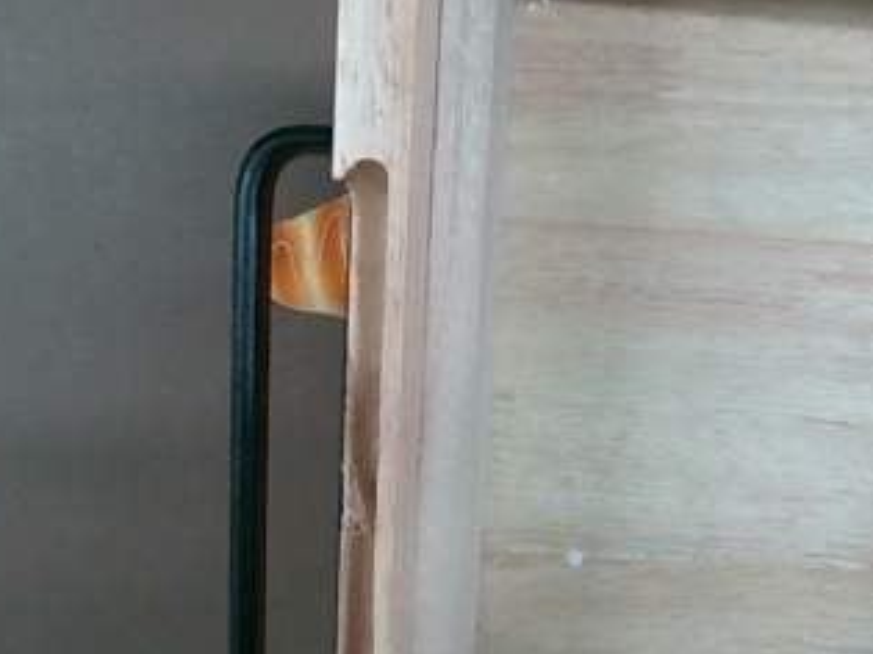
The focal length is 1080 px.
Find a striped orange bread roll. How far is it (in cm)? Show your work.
Position in the image: (309, 270)
Edges: (309, 211), (309, 311)
Span in pixels = 311 − 211 = 100 px
True span ≈ 4.7 cm
Distance = focal length × true span / span in pixels = 1080 × 4.7 / 100 = 50.8 cm
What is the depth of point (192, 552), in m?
0.564
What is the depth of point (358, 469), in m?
0.259
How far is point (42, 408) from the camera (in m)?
0.548
